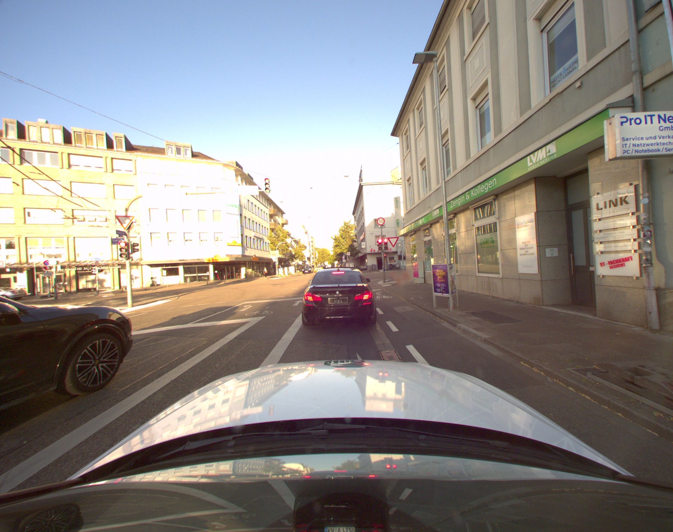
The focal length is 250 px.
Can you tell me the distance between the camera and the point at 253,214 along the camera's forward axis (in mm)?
43907

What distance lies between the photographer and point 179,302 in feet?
43.8

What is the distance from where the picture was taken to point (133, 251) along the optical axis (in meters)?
31.0

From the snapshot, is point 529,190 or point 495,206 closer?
point 529,190

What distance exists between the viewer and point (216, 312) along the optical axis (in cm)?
875

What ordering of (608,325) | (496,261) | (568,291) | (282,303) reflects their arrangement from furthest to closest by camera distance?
(282,303), (496,261), (568,291), (608,325)

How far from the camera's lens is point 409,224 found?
1606 cm

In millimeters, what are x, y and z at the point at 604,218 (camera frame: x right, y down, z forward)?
(4985, -860, 4766)

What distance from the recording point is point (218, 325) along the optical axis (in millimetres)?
6892

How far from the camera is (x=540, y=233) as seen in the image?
6.43 meters

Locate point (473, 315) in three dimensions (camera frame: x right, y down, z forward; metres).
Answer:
(3.13, 1.19, 5.96)

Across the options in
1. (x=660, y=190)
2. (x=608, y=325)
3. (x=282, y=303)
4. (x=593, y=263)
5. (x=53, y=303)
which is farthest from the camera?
(x=282, y=303)

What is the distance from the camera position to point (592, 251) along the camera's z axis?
5.06 meters

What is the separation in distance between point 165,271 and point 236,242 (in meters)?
9.37

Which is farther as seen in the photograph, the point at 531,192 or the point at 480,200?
the point at 480,200

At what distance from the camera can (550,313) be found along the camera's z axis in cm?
559

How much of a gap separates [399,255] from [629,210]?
142 ft

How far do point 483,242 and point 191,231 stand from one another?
3516 centimetres

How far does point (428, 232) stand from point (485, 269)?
629cm

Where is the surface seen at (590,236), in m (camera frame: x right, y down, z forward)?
(4.94, -0.55, 4.99)

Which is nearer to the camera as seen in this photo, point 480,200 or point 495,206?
point 495,206

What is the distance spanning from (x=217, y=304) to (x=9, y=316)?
29.9 ft

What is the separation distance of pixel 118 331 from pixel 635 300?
8.32 metres
